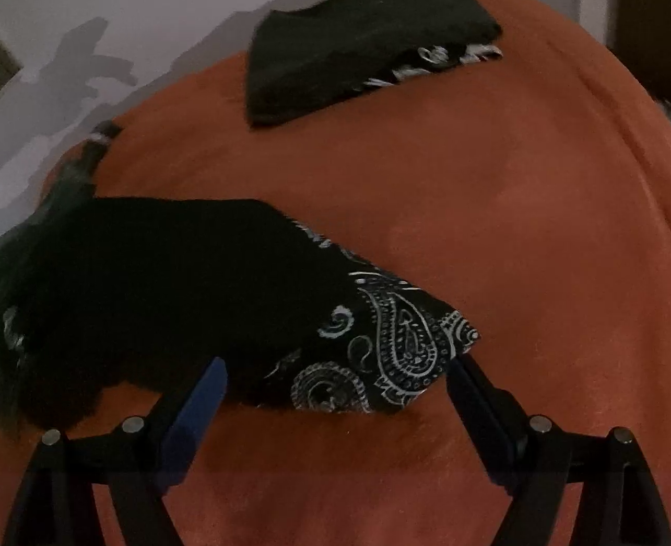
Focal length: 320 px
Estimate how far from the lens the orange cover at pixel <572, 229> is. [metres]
I'd say 0.186 meters.
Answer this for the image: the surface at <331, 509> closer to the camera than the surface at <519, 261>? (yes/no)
Yes.
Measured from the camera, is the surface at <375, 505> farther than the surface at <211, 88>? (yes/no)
No.
